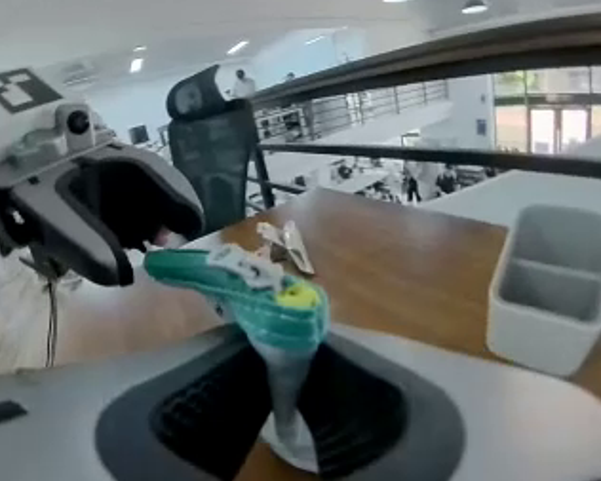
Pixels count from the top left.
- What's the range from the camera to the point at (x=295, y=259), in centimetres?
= 43.3
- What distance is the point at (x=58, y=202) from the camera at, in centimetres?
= 13.5
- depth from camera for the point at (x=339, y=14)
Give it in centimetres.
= 427.5
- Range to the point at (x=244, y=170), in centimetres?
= 95.5
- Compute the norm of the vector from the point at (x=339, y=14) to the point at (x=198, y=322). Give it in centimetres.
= 588.0
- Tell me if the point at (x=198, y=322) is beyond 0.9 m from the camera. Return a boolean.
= false
